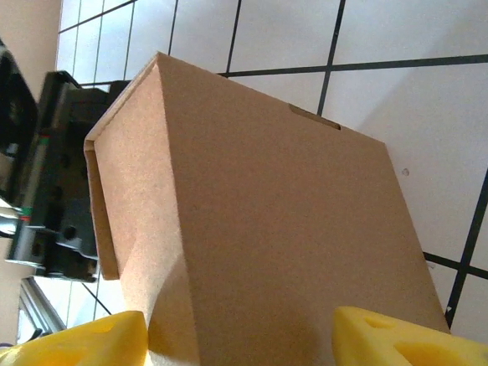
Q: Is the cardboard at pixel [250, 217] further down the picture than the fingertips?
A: no
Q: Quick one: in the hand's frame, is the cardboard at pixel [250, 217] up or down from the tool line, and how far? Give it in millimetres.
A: 21 mm up
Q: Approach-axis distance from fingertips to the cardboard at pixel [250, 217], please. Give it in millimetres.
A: 25 mm
